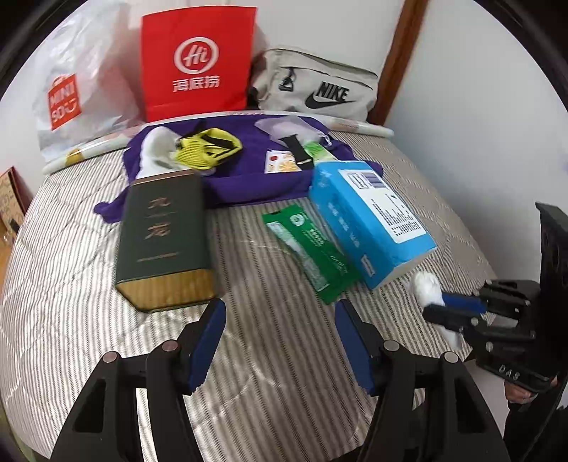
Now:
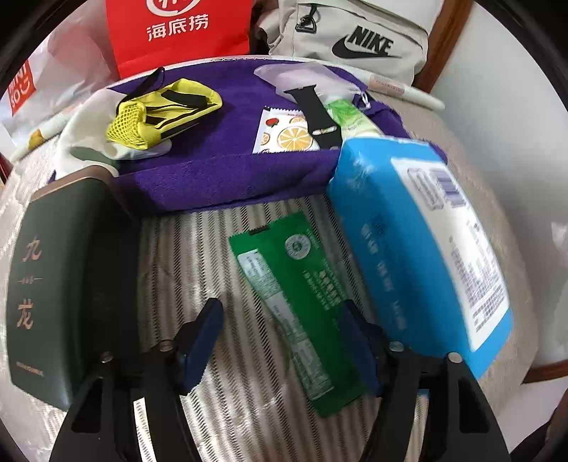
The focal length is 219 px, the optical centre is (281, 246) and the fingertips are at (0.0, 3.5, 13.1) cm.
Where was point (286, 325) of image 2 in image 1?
[297, 253]
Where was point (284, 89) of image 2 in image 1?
[278, 137]
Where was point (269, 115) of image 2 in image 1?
[271, 154]
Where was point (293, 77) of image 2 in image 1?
[281, 128]
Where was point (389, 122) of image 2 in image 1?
[344, 152]
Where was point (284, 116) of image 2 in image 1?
[280, 154]
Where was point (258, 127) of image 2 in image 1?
[265, 161]
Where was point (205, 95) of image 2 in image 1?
[231, 141]
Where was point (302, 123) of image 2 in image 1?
[291, 158]
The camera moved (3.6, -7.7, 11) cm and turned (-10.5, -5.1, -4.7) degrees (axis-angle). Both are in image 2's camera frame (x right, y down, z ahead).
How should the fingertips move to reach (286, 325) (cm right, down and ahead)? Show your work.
Match in image 1: (297, 253)
Lens distortion: small
Corrected for the turn = (297, 253) rotated by (10.5, 5.1, 4.7) degrees = (318, 215)
Disparity in y = 215 - 325 = -110 px
Pixels from centre = 215 - 246 = -31 px
Depth = (focal length × move down - pixels from centre × move ahead) / disparity = (219 × (-7.7) - (-31) × 11) / (-110) = (-1686.3 - (-341)) / (-110) = -1345.3 / (-110) = 12.2 cm
Right of the camera ≈ 0.3 cm
Down from the camera ≈ 4.7 cm
Offset = (right, down, depth) - fingertips = (0.3, 4.7, 12.2) - (0.0, 3.5, 13.1) = (0.3, 1.2, -0.9) cm
Would closing now pinch that exact spot? yes
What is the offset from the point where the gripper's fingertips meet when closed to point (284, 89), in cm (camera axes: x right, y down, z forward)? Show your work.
Match in image 1: (278, 137)
Lens distortion: noticeable, but triangulation still works here
Corrected for the turn = (278, 137) rotated by (10.5, 5.1, 4.7) degrees = (310, 82)
Disparity in x = 310 - 284 = 26 px
Pixels from centre = 310 - 281 = 29 px
Depth = (focal length × move right - pixels from centre × move ahead) / disparity = (219 × 3.6 - 29 × 11) / 26 = (788.4 - 319) / 26 = 469.4 / 26 = 18.1 cm
Right of the camera ≈ 0.4 cm
Down from the camera ≈ -16.1 cm
Offset = (right, down, depth) - fingertips = (0.4, -16.1, 18.1) - (0.0, 3.5, 13.1) = (0.4, -19.6, 5.0) cm
Would closing now pinch that exact spot? no
